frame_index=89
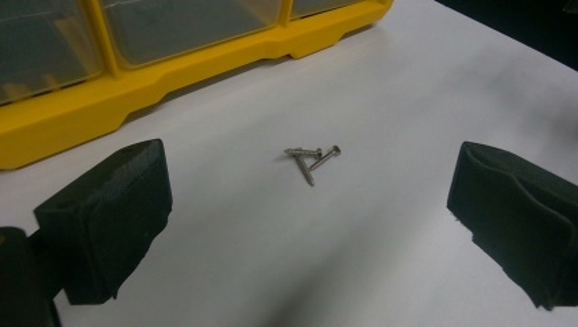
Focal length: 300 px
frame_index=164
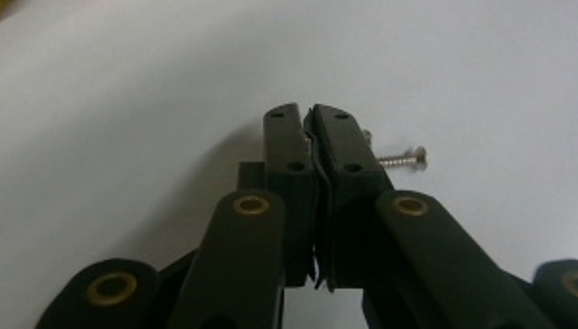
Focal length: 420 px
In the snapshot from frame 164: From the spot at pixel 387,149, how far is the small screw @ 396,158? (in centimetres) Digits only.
0.4
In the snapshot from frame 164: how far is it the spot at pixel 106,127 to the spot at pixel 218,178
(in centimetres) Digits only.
3.3
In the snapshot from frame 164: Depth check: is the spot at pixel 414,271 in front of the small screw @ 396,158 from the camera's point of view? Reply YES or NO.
YES
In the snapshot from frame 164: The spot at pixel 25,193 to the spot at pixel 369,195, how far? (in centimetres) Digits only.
8.2
